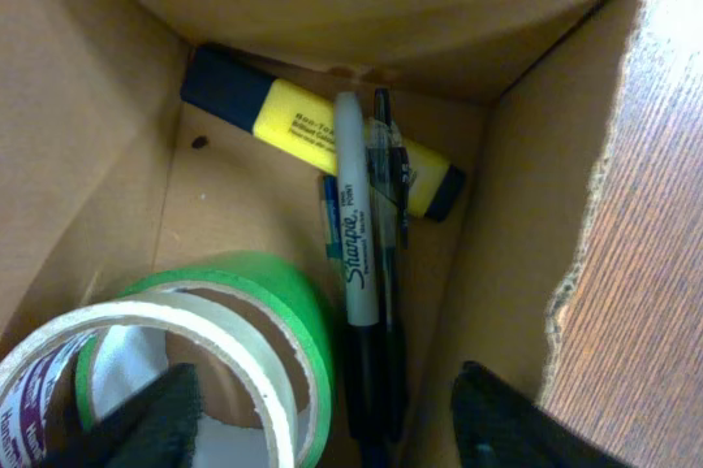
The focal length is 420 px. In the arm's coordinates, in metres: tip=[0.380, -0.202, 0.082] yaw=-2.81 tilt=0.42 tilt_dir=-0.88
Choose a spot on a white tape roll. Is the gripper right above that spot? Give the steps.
White tape roll: at (184, 313)
Spot straight below the gripper: (360, 312)
Gap right in the picture ~ -0.042 m
Gap up in the picture ~ 0.011 m
Picture right, in the arm's axes = (cos(yaw), sin(yaw)) = (cos(-2.81), sin(-2.81)) = (-0.946, -0.326)
Picture up, in the arm's axes = (-sin(yaw), cos(yaw)) = (0.326, -0.946)
Move = gap right * picture right + gap up * picture up = -0.042 * (-0.946, -0.326) + 0.011 * (0.326, -0.946) = (0.043, 0.003) m
New position = tip + move = (0.380, -0.202) + (0.043, 0.003) = (0.423, -0.199) m
Distance to move = sqrt(0.043**2 + 0.003**2) = 0.043 m
Lined up (within 0.02 m)? 0.043 >= 0.02, so no
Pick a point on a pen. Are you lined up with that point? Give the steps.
Pen: at (363, 330)
Spot straight below the gripper: (360, 312)
Gap right in the picture ~ 0.001 m
Gap up in the picture ~ -0.007 m
Picture right, in the arm's axes = (cos(yaw), sin(yaw)) = (cos(-2.81), sin(-2.81)) = (-0.946, -0.326)
Picture up, in the arm's axes = (-sin(yaw), cos(yaw)) = (0.326, -0.946)
Move = gap right * picture right + gap up * picture up = 0.001 * (-0.946, -0.326) + (-0.007) * (0.326, -0.946) = (-0.003, 0.006) m
New position = tip + move = (0.380, -0.202) + (-0.003, 0.006) = (0.377, -0.196) m
Distance to move = sqrt((-0.003)**2 + 0.006**2) = 0.007 m
Lined up (within 0.02 m)? 0.007 < 0.02, so yes
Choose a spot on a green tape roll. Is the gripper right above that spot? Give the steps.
Green tape roll: at (253, 273)
Spot straight below the gripper: (360, 312)
Gap right in the picture ~ -0.035 m
Gap up in the picture ~ 0.017 m
Picture right, in the arm's axes = (cos(yaw), sin(yaw)) = (cos(-2.81), sin(-2.81)) = (-0.946, -0.326)
Picture up, in the arm's axes = (-sin(yaw), cos(yaw)) = (0.326, -0.946)
Move = gap right * picture right + gap up * picture up = -0.035 * (-0.946, -0.326) + 0.017 * (0.326, -0.946) = (0.039, -0.005) m
New position = tip + move = (0.380, -0.202) + (0.039, -0.005) = (0.419, -0.207) m
Distance to move = sqrt(0.039**2 + (-0.005)**2) = 0.039 m
Lined up (within 0.02 m)? 0.039 >= 0.02, so no
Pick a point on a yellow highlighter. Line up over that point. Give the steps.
Yellow highlighter: at (238, 92)
Spot straight below the gripper: (360, 312)
Gap right in the picture ~ -0.053 m
Gap up in the picture ~ 0.087 m
Picture right, in the arm's axes = (cos(yaw), sin(yaw)) = (cos(-2.81), sin(-2.81)) = (-0.946, -0.326)
Picture up, in the arm's axes = (-sin(yaw), cos(yaw)) = (0.326, -0.946)
Move = gap right * picture right + gap up * picture up = -0.053 * (-0.946, -0.326) + 0.087 * (0.326, -0.946) = (0.078, -0.065) m
New position = tip + move = (0.380, -0.202) + (0.078, -0.065) = (0.458, -0.267) m
Distance to move = sqrt(0.078**2 + (-0.065)**2) = 0.102 m
Lined up already (within 0.02 m)? 0.102 >= 0.02, so no
